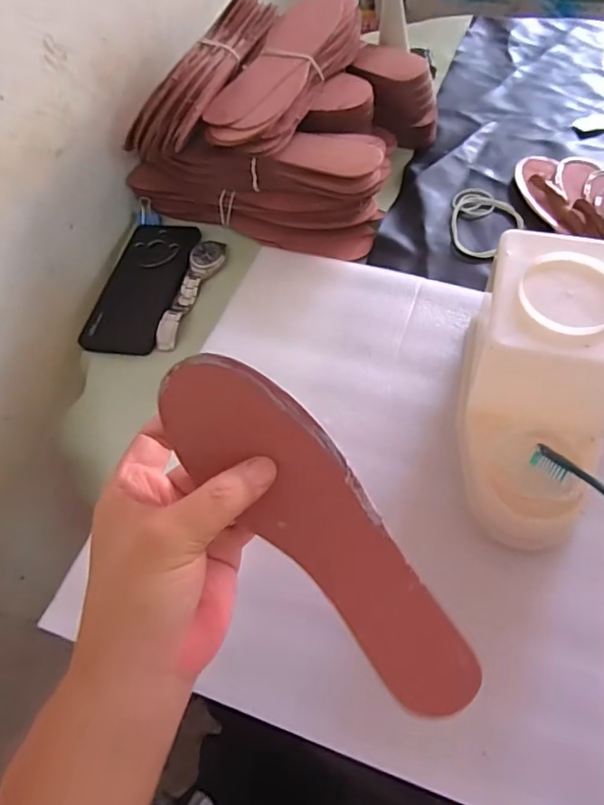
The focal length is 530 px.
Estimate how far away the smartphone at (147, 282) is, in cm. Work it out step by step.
Edge pixels: (166, 224), (111, 354)
Actual size across the view ~ 14.6 cm
Size in the image = sqrt((166 - 111)**2 + (354 - 224)**2) = 141 px
Distance from the camera = focal length * actual size / size in the image = 530 * 14.6 / 141 = 54.9 cm
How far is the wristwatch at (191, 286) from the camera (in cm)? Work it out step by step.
Edge pixels: (218, 241), (156, 350)
Actual size across the view ~ 12.7 cm
Size in the image = sqrt((218 - 156)**2 + (350 - 241)**2) = 125 px
Distance from the camera = focal length * actual size / size in the image = 530 * 12.7 / 125 = 53.8 cm
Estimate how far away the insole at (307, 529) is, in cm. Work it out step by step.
Edge pixels: (174, 365), (477, 693)
Actual size across the view ~ 23.4 cm
Size in the image = sqrt((477 - 174)**2 + (693 - 365)**2) = 447 px
Distance from the camera = focal length * actual size / size in the image = 530 * 23.4 / 447 = 27.7 cm
